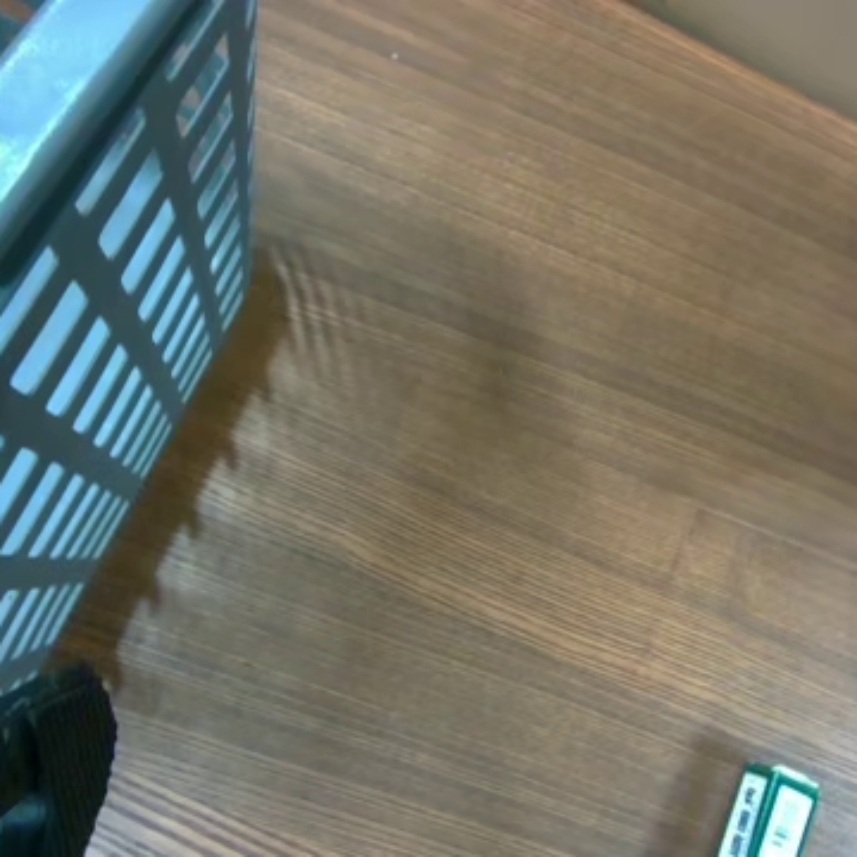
Q: pointing at the grey slatted plastic basket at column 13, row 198: required horizontal and vertical move
A: Left by 2.6 in; up by 2.1 in
Q: Along the approach direction, how far must the gripper still advance to reach the grey slatted plastic basket?
A: 1.5 in
